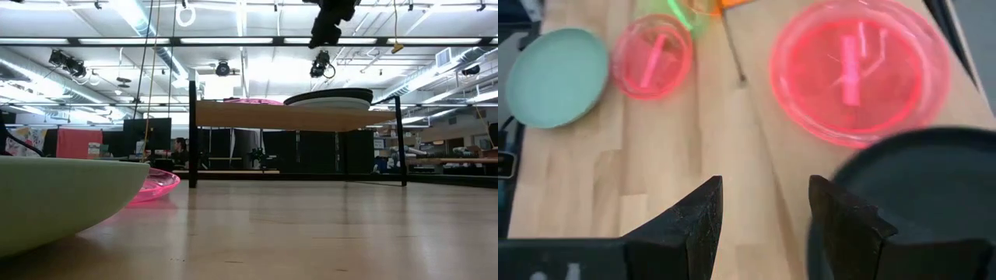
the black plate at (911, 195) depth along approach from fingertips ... 6.6 centimetres
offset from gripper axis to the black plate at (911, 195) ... right: 11.3 centimetres, down: 4.8 centimetres
